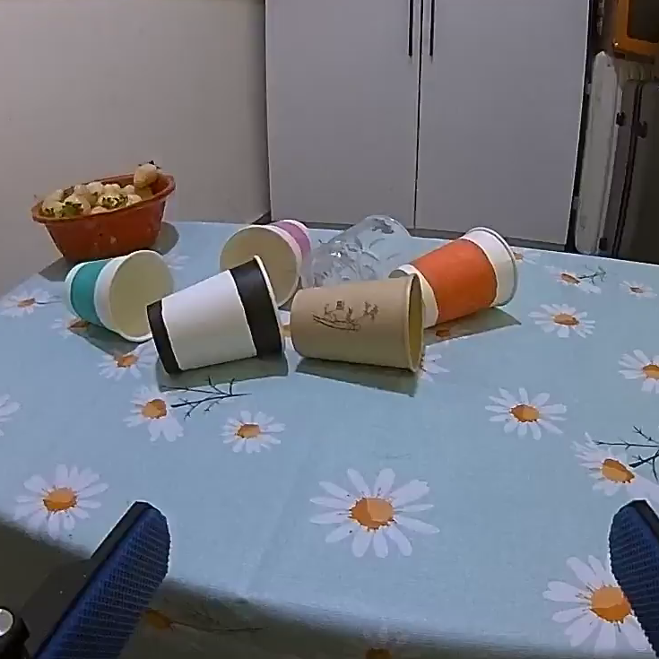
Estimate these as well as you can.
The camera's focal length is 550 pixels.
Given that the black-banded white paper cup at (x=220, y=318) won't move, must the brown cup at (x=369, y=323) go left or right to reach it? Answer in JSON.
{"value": "left"}
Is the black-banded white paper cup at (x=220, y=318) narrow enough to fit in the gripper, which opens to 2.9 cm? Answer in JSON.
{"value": false}
